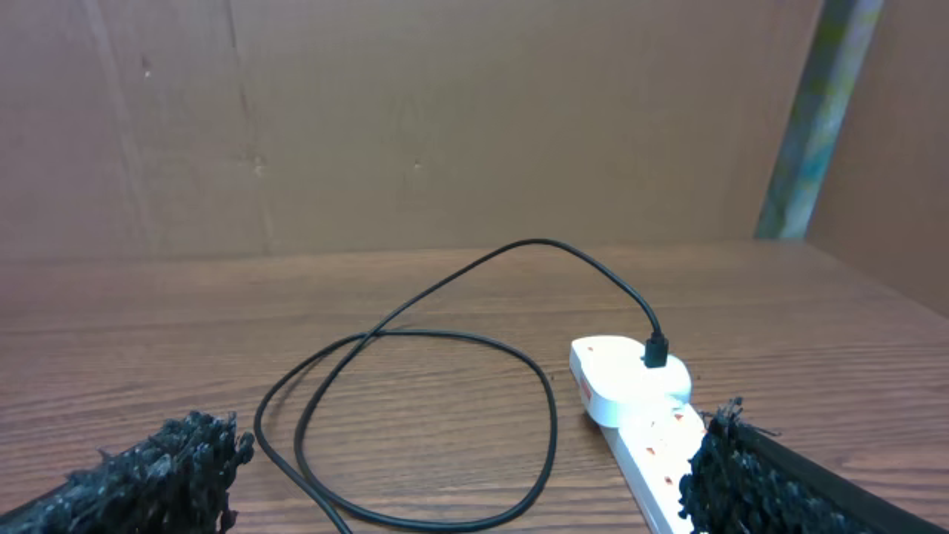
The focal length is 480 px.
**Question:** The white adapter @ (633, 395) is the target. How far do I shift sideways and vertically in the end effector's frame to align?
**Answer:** 10.3 centimeters to the right / 13.2 centimeters down

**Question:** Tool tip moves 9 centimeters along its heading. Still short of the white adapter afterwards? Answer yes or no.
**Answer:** yes

